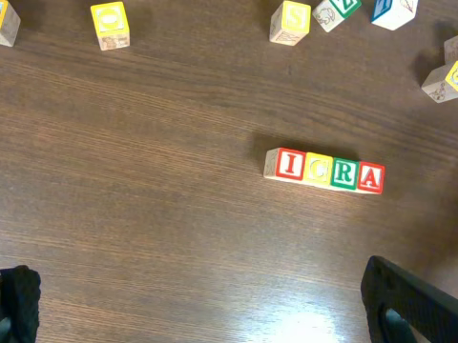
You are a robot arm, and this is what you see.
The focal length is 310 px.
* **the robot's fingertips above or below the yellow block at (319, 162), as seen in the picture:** below
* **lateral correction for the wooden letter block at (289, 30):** right
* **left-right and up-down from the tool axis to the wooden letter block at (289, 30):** 10cm right, then 6cm up
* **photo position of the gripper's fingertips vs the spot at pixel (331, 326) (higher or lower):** higher
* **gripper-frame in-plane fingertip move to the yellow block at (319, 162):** 13cm right, then 6cm down
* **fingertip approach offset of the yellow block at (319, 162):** 22cm
